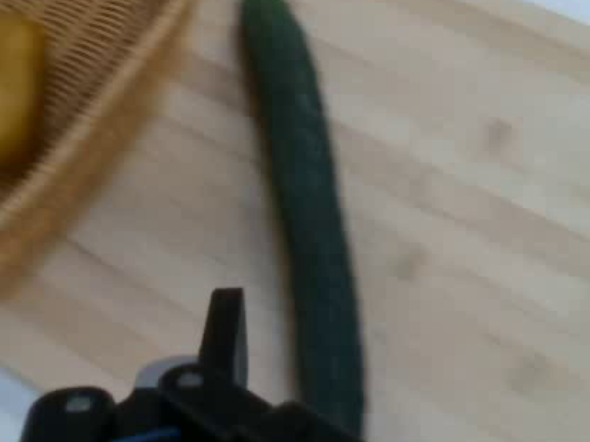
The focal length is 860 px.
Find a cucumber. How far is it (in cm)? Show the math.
Pixel: (280, 63)
Edge pixels: (280, 215), (339, 205)
Span in pixels = sqrt((339 - 280)**2 + (215 - 205)**2) = 60 px
Physical span ~ 3.1 cm
Depth = focal length * physical span / span in pixels = 860 * 3.1 / 60 = 44.4 cm
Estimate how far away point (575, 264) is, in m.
0.451
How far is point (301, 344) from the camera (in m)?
0.409
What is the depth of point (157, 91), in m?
0.501
